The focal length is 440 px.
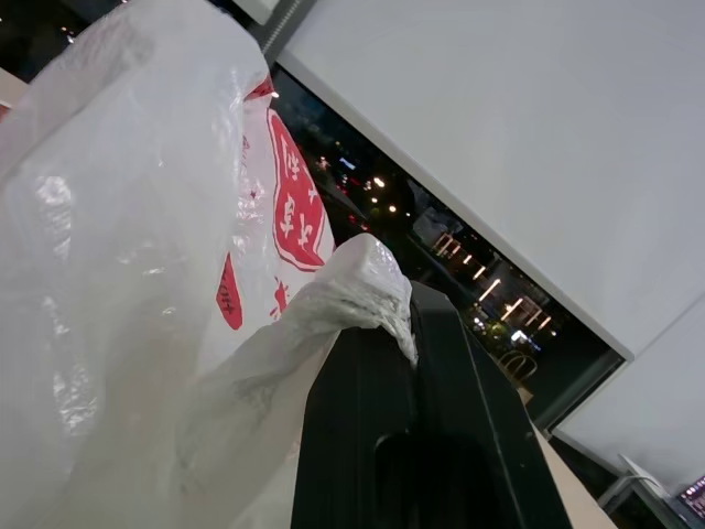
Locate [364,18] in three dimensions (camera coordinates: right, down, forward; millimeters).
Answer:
(20, -473, 824)

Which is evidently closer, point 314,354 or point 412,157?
point 314,354

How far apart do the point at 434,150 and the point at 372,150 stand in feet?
0.435

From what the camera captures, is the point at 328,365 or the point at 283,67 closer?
the point at 328,365

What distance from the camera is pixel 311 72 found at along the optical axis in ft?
2.777

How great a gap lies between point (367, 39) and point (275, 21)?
176mm

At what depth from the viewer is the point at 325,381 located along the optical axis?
0.064 meters

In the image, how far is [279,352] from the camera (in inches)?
3.19

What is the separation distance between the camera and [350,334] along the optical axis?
0.070 m

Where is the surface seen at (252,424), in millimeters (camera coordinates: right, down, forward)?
(-19, 31, 84)

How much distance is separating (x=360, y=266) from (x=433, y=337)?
1.7 cm

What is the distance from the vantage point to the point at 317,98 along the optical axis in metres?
0.891

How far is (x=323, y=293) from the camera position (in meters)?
0.074

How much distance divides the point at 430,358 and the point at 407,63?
35.59 inches

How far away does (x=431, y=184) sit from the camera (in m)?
0.967

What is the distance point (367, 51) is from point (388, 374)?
0.895m

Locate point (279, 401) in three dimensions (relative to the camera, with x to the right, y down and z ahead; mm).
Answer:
(-14, 26, 82)

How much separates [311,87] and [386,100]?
0.502 ft

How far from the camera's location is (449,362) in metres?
0.063

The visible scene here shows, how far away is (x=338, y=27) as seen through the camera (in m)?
0.825
